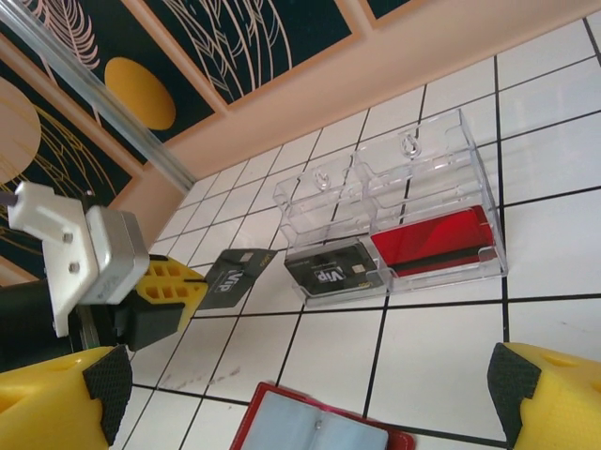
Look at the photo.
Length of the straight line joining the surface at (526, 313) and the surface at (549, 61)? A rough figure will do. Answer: Roughly 34 cm.
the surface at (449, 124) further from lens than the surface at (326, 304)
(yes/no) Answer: Yes.
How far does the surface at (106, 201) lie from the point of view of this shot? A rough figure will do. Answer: Roughly 84 cm.
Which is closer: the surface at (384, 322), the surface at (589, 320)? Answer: The surface at (589, 320).
